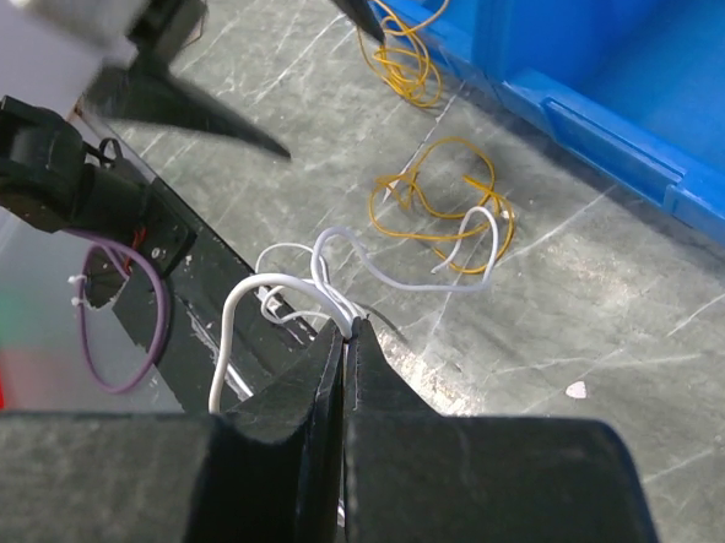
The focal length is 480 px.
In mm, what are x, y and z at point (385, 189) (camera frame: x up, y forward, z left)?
(58, 343, -17)

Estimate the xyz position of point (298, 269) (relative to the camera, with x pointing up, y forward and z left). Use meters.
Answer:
(0.002, 0.366, 0.048)

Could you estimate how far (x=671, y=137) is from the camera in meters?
0.25

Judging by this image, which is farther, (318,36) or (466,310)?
(318,36)

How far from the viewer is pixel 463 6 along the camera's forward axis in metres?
0.35

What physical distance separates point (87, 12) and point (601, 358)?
249mm

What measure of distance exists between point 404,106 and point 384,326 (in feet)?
0.54

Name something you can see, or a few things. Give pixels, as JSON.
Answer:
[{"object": "white cable", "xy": [388, 280]}]

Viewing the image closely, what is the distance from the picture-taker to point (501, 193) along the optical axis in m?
0.29

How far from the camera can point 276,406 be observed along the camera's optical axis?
0.262ft

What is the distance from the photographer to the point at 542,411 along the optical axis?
24.7cm

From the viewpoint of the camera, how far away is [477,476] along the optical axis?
31mm

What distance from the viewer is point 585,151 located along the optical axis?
24.0 centimetres

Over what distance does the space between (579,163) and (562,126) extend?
4.3 cm

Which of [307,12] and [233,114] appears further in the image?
[307,12]

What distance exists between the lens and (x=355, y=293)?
1.087 feet

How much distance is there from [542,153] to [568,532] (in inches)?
11.35

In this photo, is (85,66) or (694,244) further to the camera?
(85,66)
